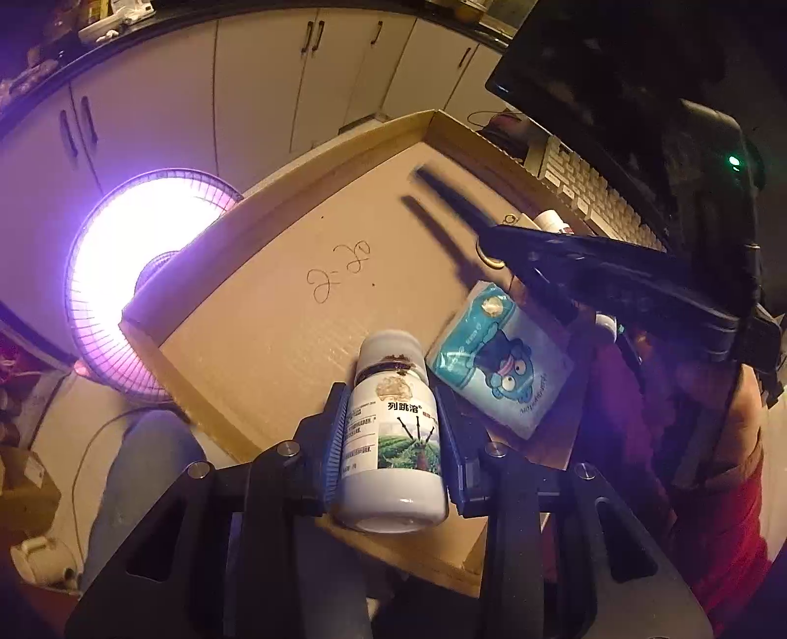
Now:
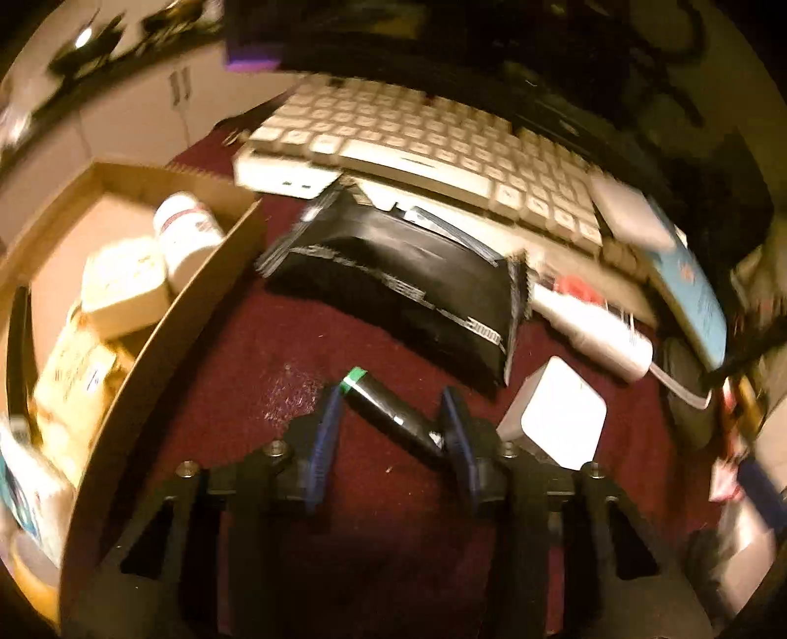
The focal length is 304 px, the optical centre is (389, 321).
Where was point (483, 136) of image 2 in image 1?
[632, 226]
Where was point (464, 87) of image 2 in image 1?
[629, 190]
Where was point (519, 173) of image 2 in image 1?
hidden
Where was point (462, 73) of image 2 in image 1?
[632, 183]
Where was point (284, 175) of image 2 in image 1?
hidden
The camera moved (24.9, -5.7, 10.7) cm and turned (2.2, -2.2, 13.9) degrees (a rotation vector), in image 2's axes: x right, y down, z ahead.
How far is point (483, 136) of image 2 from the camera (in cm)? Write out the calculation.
Match in image 1: (632, 226)
Lens distortion: too large to triangulate
Estimated depth ≈ 21.2 cm
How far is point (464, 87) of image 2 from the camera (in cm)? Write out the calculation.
Match in image 1: (629, 190)
Lens distortion: too large to triangulate
Estimated depth ≈ 20.8 cm
